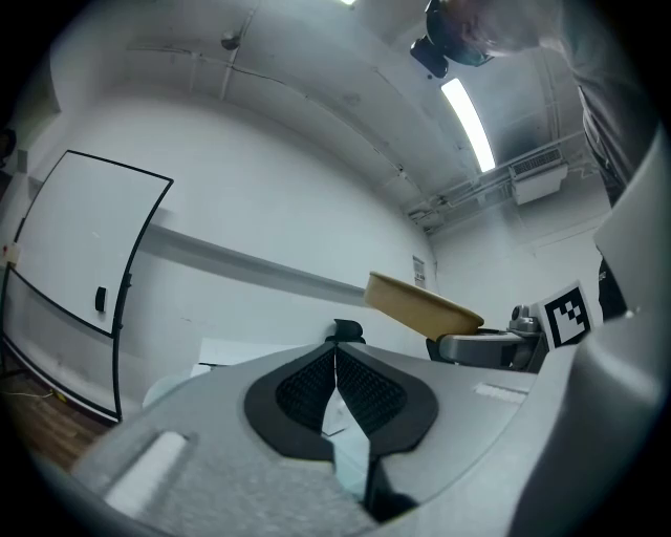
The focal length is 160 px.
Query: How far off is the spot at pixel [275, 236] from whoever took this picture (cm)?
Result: 113.9cm
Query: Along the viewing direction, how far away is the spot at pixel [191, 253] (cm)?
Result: 86.9cm
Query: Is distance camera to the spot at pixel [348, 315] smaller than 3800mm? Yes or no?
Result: yes
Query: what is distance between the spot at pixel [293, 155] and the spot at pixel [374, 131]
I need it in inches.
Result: 43.9in
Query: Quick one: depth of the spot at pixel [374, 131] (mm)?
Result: 1625mm
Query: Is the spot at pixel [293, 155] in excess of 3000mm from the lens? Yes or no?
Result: no
